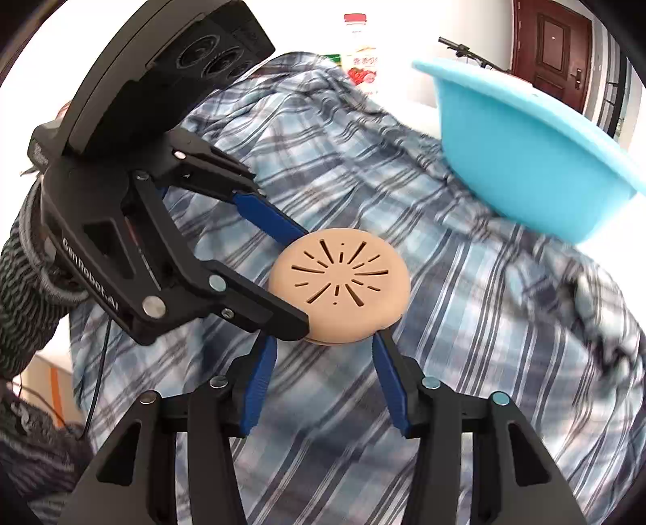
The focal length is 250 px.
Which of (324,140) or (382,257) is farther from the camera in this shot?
(324,140)

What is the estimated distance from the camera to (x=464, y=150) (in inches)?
6.98

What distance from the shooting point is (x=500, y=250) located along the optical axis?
158mm

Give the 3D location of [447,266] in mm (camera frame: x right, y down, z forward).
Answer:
(93, -3, 167)

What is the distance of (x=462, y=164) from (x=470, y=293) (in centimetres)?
12.6

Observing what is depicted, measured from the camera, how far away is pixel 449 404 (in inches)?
2.37

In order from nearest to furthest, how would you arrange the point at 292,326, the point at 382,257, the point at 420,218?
the point at 292,326 < the point at 382,257 < the point at 420,218

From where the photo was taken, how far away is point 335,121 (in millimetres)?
278

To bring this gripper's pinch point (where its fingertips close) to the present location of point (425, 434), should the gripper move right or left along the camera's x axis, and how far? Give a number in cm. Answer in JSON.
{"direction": "right", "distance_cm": 2.9}

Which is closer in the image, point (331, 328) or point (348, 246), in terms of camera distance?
point (331, 328)

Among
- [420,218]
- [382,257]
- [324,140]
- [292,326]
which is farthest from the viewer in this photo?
[324,140]

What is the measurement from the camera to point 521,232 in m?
0.153

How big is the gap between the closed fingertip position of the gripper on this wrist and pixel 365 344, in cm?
3.3

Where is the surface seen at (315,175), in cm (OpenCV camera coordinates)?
(-0.6, -9.6, 23.7)

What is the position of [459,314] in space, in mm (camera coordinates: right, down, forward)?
(94, 30, 148)

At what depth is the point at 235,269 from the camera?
0.633 feet

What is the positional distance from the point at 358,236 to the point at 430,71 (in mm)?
147

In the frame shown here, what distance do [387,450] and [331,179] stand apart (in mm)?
222

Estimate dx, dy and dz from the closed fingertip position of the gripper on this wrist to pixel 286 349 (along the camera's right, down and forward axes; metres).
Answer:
(-0.023, 0.013, 0.022)

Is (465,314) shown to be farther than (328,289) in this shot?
Yes

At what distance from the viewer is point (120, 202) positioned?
0.215 ft

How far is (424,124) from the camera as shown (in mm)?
319

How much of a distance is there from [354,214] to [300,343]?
117 millimetres

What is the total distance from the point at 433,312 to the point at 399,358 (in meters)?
0.077

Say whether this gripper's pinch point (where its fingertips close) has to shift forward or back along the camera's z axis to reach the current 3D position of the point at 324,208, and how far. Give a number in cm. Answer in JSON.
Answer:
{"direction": "forward", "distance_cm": 7.9}

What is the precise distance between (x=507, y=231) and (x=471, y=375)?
0.125 m

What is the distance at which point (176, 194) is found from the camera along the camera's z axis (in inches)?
9.26
